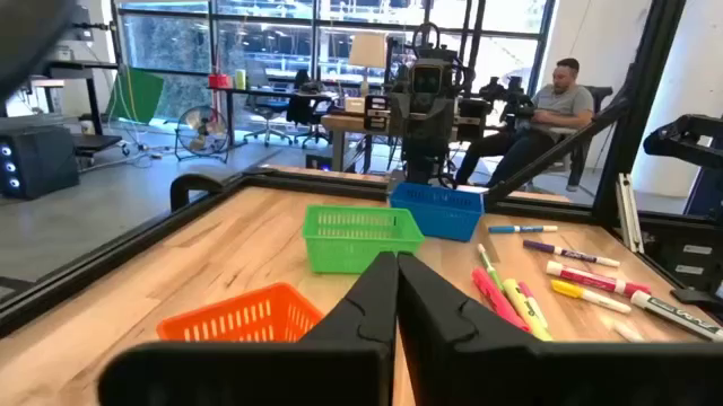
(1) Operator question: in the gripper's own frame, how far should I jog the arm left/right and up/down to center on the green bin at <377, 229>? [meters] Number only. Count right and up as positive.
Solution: 0.009, -0.166
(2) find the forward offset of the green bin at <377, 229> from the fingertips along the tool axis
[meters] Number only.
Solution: 0.411
